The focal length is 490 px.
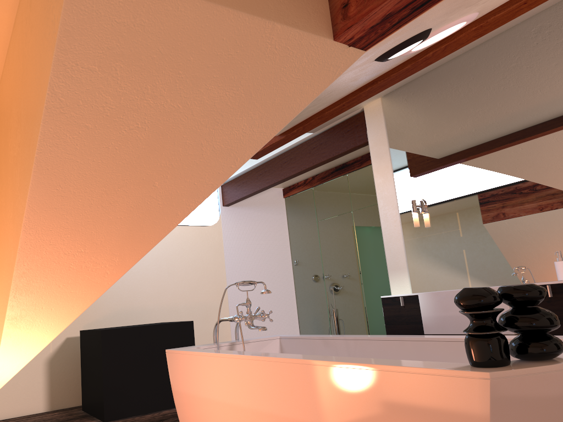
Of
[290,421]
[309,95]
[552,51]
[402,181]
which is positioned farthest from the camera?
[402,181]

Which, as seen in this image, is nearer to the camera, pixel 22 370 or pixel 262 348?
pixel 262 348

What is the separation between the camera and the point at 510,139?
10.5ft

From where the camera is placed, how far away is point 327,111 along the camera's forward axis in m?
3.12

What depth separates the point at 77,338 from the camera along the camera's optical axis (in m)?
5.17

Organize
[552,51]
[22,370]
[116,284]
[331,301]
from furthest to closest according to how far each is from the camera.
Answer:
[331,301] → [116,284] → [22,370] → [552,51]

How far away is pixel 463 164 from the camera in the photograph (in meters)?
3.47

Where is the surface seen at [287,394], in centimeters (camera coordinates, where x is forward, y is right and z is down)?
(187, 2, 63)

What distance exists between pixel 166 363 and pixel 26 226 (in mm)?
3341

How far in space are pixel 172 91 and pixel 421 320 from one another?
257cm

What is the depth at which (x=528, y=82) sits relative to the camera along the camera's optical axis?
3.11 meters

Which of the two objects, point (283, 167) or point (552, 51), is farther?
point (283, 167)

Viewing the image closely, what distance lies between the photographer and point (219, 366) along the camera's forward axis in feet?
7.60

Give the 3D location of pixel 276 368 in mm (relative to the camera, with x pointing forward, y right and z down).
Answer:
(1926, -18, 546)

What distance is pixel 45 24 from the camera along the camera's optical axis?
1.18 meters

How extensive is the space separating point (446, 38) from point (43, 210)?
2.01 m

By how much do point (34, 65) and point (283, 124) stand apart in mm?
709

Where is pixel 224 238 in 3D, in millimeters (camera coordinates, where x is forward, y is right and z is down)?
(6393, -754, 109)

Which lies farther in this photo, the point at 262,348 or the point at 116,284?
the point at 116,284

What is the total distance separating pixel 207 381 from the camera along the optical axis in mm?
2429

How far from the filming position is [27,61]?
143 centimetres

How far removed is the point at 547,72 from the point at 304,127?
1547 mm

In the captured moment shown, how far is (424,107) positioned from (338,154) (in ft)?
3.43
